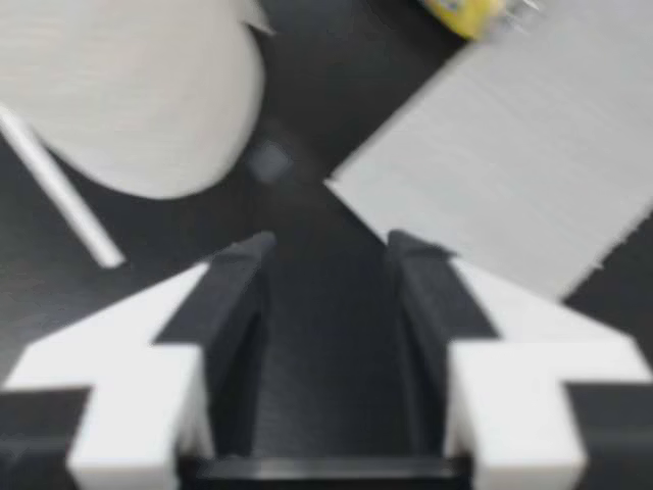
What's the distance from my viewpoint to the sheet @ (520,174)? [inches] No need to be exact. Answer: 14 in.
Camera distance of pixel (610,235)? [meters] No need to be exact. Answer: 0.35 m.
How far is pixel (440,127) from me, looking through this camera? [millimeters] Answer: 373 mm.
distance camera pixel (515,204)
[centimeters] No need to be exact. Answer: 35 cm.
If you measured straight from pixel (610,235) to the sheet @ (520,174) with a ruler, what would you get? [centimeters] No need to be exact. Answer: 6 cm.
